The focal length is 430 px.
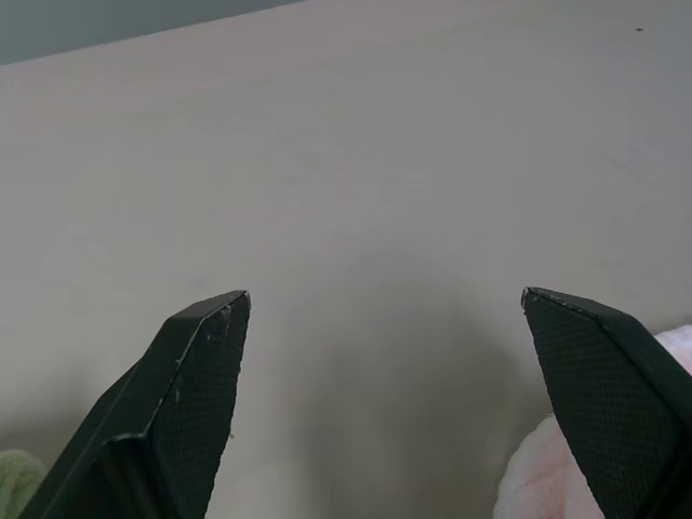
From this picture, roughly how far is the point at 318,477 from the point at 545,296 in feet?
0.297

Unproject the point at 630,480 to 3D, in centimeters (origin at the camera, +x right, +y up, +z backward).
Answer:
(4.4, -3.4, -6.5)

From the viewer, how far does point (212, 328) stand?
0.260 ft

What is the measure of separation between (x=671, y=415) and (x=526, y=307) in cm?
4.6

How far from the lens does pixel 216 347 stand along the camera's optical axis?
80 mm

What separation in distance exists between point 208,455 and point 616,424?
0.223 feet

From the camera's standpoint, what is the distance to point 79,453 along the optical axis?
0.056m

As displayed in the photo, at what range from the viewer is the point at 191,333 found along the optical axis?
0.071 meters

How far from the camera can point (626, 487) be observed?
0.216ft

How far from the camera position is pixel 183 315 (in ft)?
0.259

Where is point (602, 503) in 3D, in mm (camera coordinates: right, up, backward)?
(43, -41, -71)

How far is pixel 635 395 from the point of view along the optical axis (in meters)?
0.064

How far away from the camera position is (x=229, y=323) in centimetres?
9.0

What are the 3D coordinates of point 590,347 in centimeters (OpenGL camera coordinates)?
(4.4, -1.5, -7.5)

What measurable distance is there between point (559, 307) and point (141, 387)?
0.078 m

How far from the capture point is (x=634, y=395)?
6.4cm
